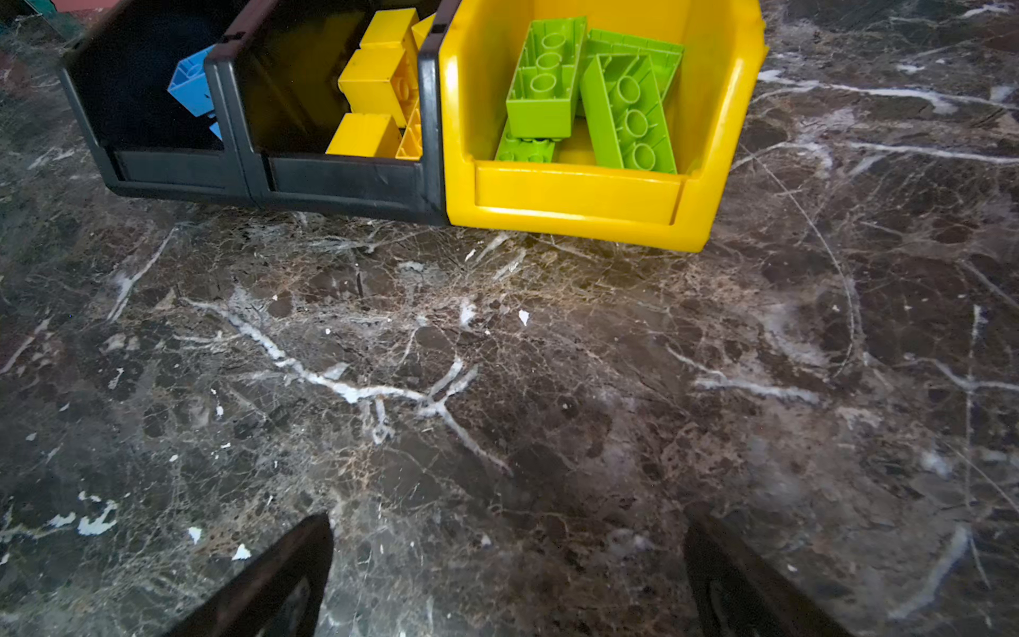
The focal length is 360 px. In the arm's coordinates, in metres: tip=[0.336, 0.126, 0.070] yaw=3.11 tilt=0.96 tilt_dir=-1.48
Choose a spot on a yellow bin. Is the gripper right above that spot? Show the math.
Yellow bin: pixel (575, 197)
Where the gripper would land: (525, 532)
Gap right in the image: about 0.030 m
Gap up in the image: about 0.124 m
Image right, in the arm's axes = (cos(yaw), sin(yaw)) = (cos(3.11), sin(3.11)) = (-1.000, 0.032)
Image up, in the arm's axes = (-sin(yaw), cos(yaw)) = (-0.032, -1.000)
Move = gap right * image right + gap up * image up = 0.030 * (-1.000, 0.032) + 0.124 * (-0.032, -1.000) = (-0.034, -0.123) m
Goal = tip + move = (0.336, 0.126) + (-0.034, -0.123) = (0.302, 0.003) m
Length of the move = sqrt((-0.034)^2 + (-0.123)^2) = 0.128 m
Lined up (within 0.02 m)? 0.128 >= 0.02, so no
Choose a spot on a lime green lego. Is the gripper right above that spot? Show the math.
Lime green lego: pixel (628, 127)
Where the gripper would land: (525, 532)
Gap right in the image: about 0.060 m
Gap up in the image: about 0.166 m
Image right, in the arm's axes = (cos(yaw), sin(yaw)) = (cos(3.11), sin(3.11)) = (-1.000, 0.032)
Image up, in the arm's axes = (-sin(yaw), cos(yaw)) = (-0.032, -1.000)
Move = gap right * image right + gap up * image up = 0.060 * (-1.000, 0.032) + 0.166 * (-0.032, -1.000) = (-0.065, -0.164) m
Goal = tip + move = (0.336, 0.126) + (-0.065, -0.164) = (0.271, -0.038) m
Length of the move = sqrt((-0.065)^2 + (-0.164)^2) = 0.176 m
Lined up (within 0.02 m)? 0.176 >= 0.02, so no
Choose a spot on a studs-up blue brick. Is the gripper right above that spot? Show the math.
Studs-up blue brick: pixel (189, 85)
Where the gripper would land: (525, 532)
Gap right in the image: about -0.208 m
Gap up in the image: about 0.244 m
Image right, in the arm's axes = (cos(yaw), sin(yaw)) = (cos(3.11), sin(3.11)) = (-1.000, 0.032)
Image up, in the arm's axes = (-sin(yaw), cos(yaw)) = (-0.032, -1.000)
Move = gap right * image right + gap up * image up = -0.208 * (-1.000, 0.032) + 0.244 * (-0.032, -1.000) = (0.200, -0.251) m
Goal = tip + move = (0.336, 0.126) + (0.200, -0.251) = (0.536, -0.125) m
Length of the move = sqrt(0.200^2 + (-0.251)^2) = 0.321 m
Lined up (within 0.02 m)? 0.321 >= 0.02, so no
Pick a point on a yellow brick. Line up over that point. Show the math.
Yellow brick: pixel (366, 136)
Where the gripper would land: (525, 532)
Gap right in the image: about -0.082 m
Gap up in the image: about 0.189 m
Image right, in the arm's axes = (cos(yaw), sin(yaw)) = (cos(3.11), sin(3.11)) = (-1.000, 0.032)
Image up, in the arm's axes = (-sin(yaw), cos(yaw)) = (-0.032, -1.000)
Move = gap right * image right + gap up * image up = -0.082 * (-1.000, 0.032) + 0.189 * (-0.032, -1.000) = (0.076, -0.192) m
Goal = tip + move = (0.336, 0.126) + (0.076, -0.192) = (0.412, -0.066) m
Length of the move = sqrt(0.076^2 + (-0.192)^2) = 0.206 m
Already lined up (within 0.02 m)? 0.206 >= 0.02, so no
